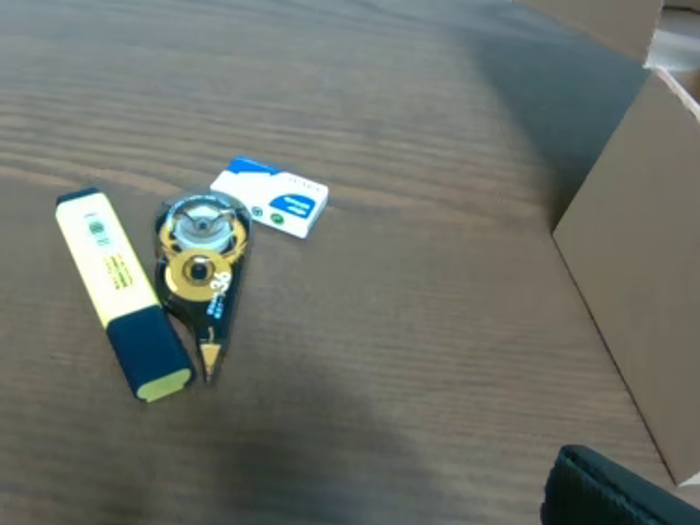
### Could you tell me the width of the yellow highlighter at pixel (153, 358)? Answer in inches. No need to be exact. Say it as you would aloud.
One inch

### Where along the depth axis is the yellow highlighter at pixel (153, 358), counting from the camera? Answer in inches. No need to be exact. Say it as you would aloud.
Nine inches

